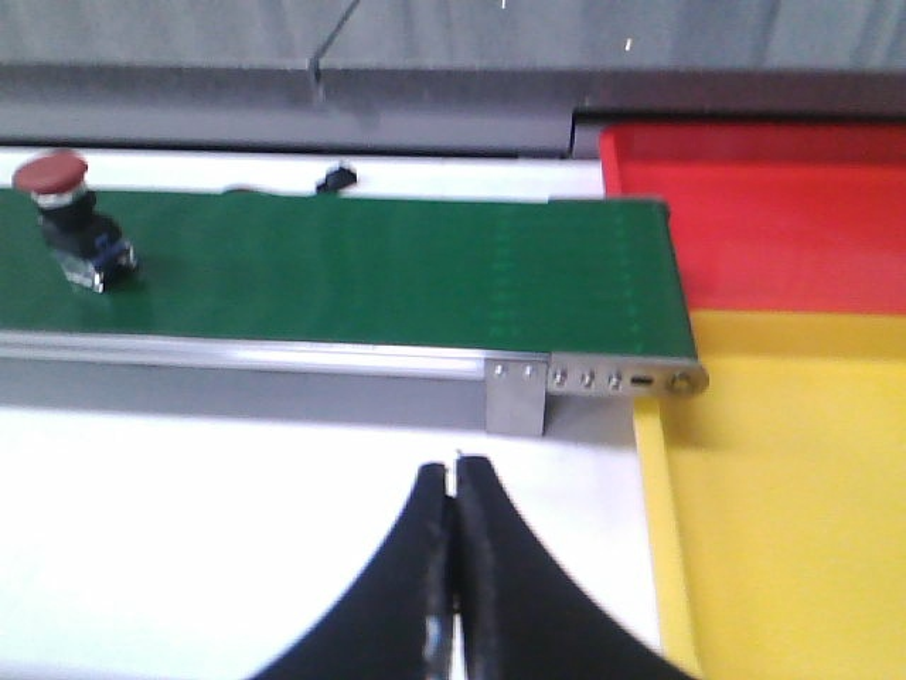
Question: What depth would a depth sensor at the camera report for the yellow tray at pixel (x=794, y=496)?
Answer: 37.3 centimeters

Question: Should the end effector go left or right so it's aligned with the yellow tray at pixel (x=794, y=496)?
Answer: right

